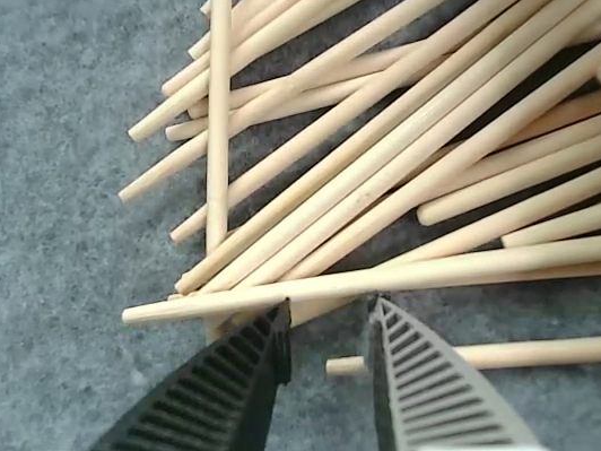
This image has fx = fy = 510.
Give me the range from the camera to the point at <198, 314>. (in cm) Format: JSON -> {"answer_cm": 13.2}
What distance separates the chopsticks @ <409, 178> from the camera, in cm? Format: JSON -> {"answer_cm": 12.9}
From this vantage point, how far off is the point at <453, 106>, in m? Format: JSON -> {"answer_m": 0.127}
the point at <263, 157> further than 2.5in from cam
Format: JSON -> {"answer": true}
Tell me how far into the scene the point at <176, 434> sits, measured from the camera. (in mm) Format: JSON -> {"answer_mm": 84}
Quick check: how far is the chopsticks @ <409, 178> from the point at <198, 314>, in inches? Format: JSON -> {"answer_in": 2.5}
